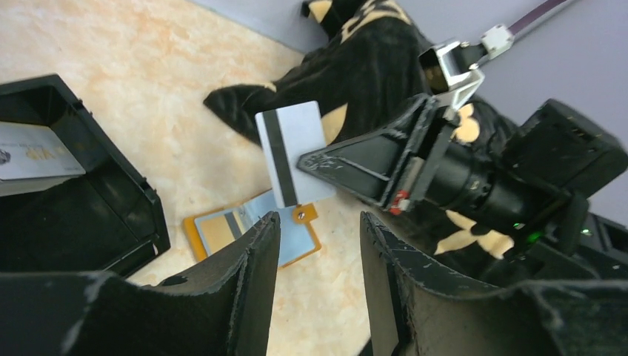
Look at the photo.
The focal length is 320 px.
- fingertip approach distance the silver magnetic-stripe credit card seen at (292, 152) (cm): 11.5
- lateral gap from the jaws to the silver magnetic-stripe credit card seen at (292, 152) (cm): 2.3 to the left
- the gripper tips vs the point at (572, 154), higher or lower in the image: lower
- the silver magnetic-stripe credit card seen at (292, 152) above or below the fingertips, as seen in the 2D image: above
